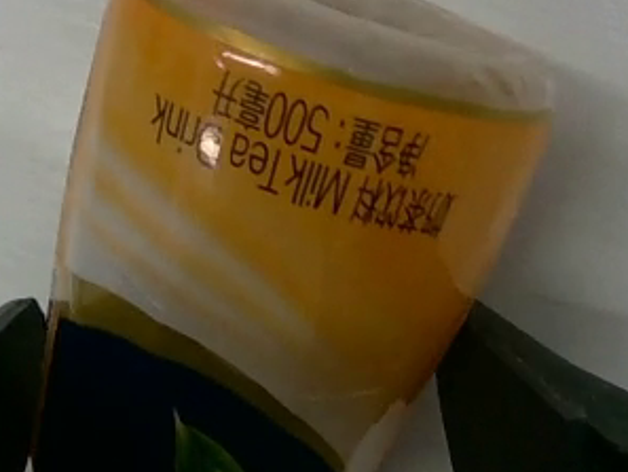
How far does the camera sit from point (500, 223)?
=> Around 11.8 centimetres.
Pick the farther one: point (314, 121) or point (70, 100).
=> Looks like point (70, 100).
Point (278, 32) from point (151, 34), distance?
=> The distance is about 1.6 centimetres.
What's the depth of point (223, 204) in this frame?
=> Maybe 10.1 centimetres.
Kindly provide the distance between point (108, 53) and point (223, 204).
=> I'd say 2.6 centimetres.
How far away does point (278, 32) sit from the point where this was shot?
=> I'd say 9.8 centimetres.
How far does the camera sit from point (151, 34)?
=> It's about 10.1 centimetres away.
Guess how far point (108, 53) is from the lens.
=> Around 10.8 centimetres.
